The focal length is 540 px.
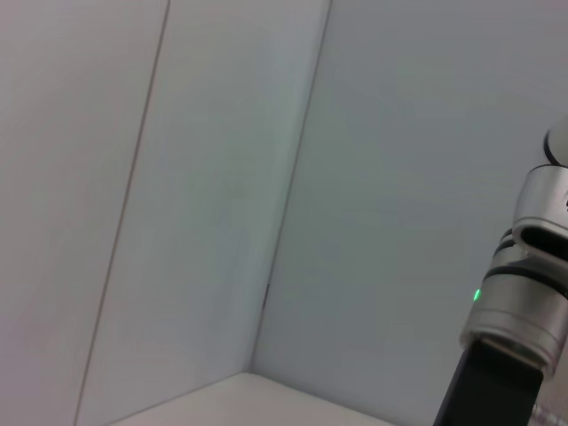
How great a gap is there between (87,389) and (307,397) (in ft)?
1.206

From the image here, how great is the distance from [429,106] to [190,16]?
39.0 centimetres

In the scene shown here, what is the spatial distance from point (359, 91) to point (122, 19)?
44.1 cm

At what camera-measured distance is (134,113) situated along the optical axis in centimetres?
49.3

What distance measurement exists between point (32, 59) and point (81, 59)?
0.148 ft

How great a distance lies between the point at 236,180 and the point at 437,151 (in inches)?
11.59

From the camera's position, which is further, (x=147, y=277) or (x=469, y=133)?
(x=469, y=133)

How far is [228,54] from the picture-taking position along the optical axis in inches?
24.21

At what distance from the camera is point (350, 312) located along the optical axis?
801mm

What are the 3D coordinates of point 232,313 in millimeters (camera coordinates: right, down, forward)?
(-63, 138, 758)

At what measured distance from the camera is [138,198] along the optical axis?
525 millimetres

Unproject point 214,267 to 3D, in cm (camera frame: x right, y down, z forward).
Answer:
(-8.1, 6.6, 68.5)

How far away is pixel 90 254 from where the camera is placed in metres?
0.482

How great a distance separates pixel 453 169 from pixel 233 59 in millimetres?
345

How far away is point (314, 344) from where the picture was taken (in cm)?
81.6

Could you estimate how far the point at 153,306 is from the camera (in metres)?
0.583

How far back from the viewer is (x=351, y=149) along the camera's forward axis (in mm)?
815

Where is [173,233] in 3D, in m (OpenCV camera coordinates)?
(-0.114, 0.020, 0.589)

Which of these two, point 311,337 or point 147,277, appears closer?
point 147,277

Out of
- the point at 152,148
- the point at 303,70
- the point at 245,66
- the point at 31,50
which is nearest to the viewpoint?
the point at 31,50

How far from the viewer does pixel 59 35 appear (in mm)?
405

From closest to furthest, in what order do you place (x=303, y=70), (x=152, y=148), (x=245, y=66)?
(x=152, y=148)
(x=245, y=66)
(x=303, y=70)

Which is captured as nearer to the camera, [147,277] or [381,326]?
[147,277]
